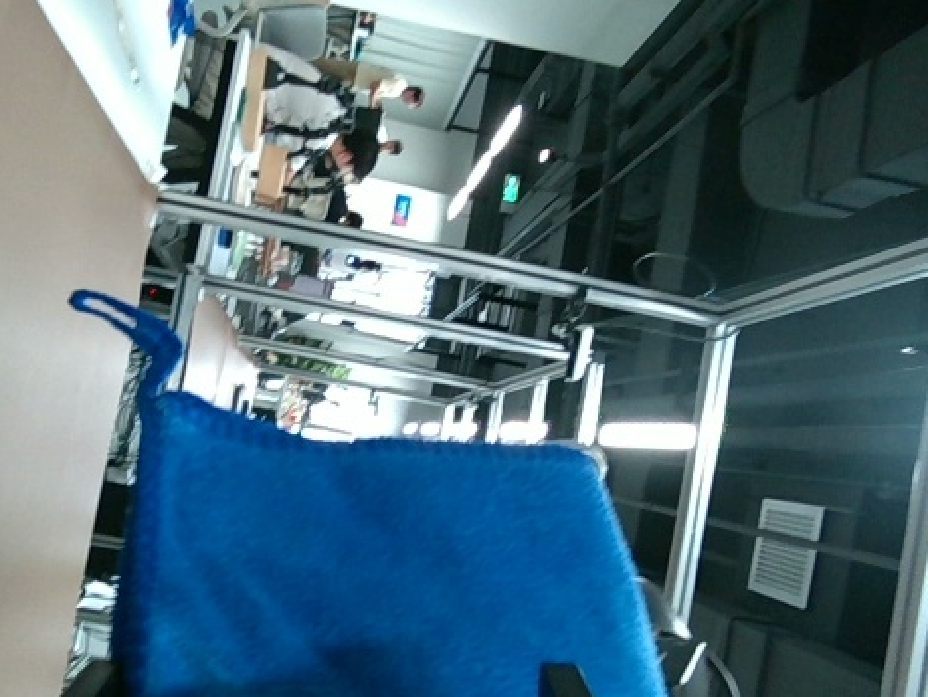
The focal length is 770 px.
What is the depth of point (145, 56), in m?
1.218
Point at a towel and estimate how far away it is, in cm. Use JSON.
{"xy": [343, 612], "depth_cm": 16.0}
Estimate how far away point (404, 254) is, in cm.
147.3
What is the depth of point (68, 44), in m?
0.917
